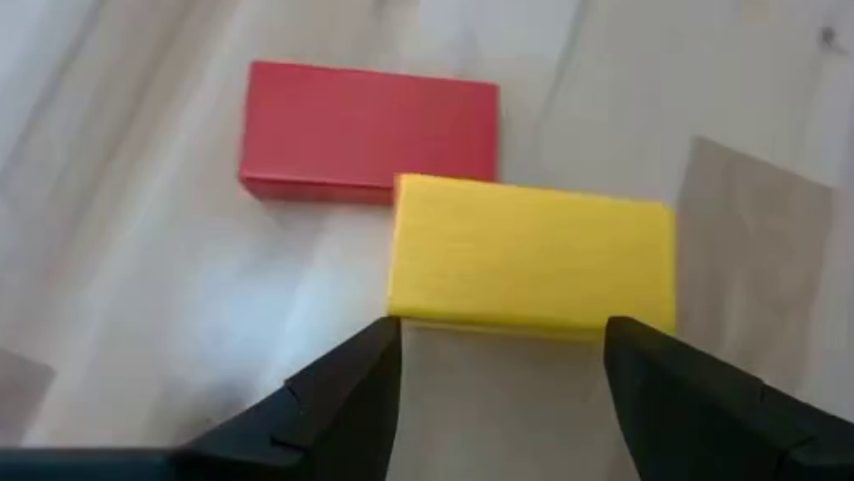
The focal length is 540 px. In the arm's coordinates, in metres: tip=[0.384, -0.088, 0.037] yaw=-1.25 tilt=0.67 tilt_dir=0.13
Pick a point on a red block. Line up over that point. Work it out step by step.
Red block: at (370, 131)
Going straight down, the gripper lands at: (478, 361)
Gap right in the picture ≈ -0.029 m
Gap up in the picture ≈ 0.050 m
Picture right, in the arm's axes = (cos(yaw), sin(yaw)) = (cos(-1.25), sin(-1.25)) = (0.315, -0.949)
Picture up, in the arm's axes = (-sin(yaw), cos(yaw)) = (0.949, 0.315)
Move = gap right × picture right + gap up × picture up = -0.029 × (0.315, -0.949) + 0.050 × (0.949, 0.315) = (0.038, 0.043) m
New position = tip + move = (0.384, -0.088) + (0.038, 0.043) = (0.422, -0.045) m
Distance to move = √(0.038² + 0.043²) = 0.057 m
Already lined up (within 0.02 m)? 0.057 ≥ 0.02, so no
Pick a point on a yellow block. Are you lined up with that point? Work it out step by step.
Yellow block: at (531, 257)
Going straight down, the gripper lands at: (478, 361)
Gap right in the picture ≈ 0.007 m
Gap up in the picture ≈ 0.020 m
Picture right, in the arm's axes = (cos(yaw), sin(yaw)) = (cos(-1.25), sin(-1.25)) = (0.315, -0.949)
Picture up, in the arm's axes = (-sin(yaw), cos(yaw)) = (0.949, 0.315)
Move = gap right × picture right + gap up × picture up = 0.007 × (0.315, -0.949) + 0.020 × (0.949, 0.315) = (0.021, 0.000) m
New position = tip + move = (0.384, -0.088) + (0.021, 0.000) = (0.405, -0.088) m
Distance to move = √(0.021² + 0.000²) = 0.021 m
Lined up (within 0.02 m)? 0.021 ≥ 0.02, so no
